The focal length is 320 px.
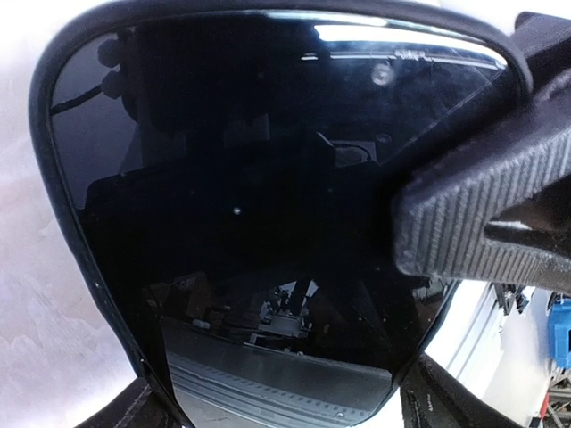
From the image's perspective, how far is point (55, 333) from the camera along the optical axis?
11.1cm

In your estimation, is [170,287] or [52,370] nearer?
[170,287]

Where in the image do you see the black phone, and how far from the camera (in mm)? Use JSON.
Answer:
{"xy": [249, 224], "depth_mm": 58}

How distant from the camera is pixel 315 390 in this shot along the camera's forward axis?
0.290 ft

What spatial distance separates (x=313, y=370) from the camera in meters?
0.083

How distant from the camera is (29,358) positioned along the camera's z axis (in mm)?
101

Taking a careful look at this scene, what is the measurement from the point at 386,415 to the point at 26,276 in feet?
0.856

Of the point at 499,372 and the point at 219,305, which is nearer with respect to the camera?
the point at 219,305

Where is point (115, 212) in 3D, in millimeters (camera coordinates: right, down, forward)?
(-33, 0, 55)

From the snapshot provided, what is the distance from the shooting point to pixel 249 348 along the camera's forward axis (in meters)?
0.077

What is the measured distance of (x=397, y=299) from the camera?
69mm

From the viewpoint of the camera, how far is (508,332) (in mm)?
354

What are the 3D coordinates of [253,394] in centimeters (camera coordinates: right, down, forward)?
(-1.0, 5.7, 8.8)

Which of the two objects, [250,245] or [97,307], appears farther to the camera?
[97,307]

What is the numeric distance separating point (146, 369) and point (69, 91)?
2.90 inches

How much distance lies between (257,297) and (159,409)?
2.00 inches

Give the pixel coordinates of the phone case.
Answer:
(53, 177)

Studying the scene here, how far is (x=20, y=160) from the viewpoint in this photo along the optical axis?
11.0 centimetres

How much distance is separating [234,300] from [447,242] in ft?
0.153
